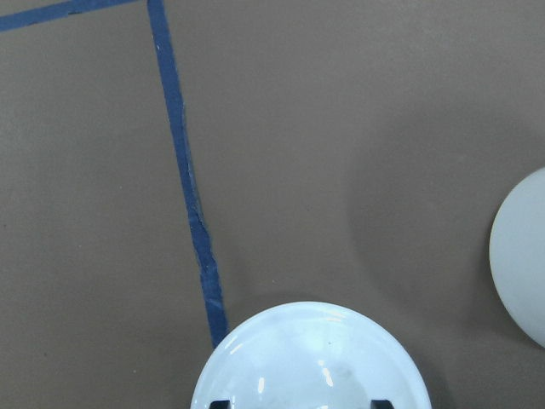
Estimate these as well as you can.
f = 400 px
Determine the distance from point <142, 123> to point <172, 269>. I need it in millimeters. Tell me briefly.
Straight-line distance, point <142, 123> to point <172, 269>: 81 mm.

Not the pixel distance, the real one: how far is point <382, 344> from point <104, 267> in millimeters? Answer in a sentence.
The direct distance between point <382, 344> and point <104, 267> works out to 143 mm.

What's the depth to point <426, 289> in millimeters? Answer in a sentence.
The distance from the camera to point <426, 289> is 199 mm.

In terms of distance to the camera, which is greater: point <382, 344> or point <142, 123>? Answer in a sentence.
Ranking point <382, 344> and point <142, 123> by depth, the farther comes out as point <142, 123>.

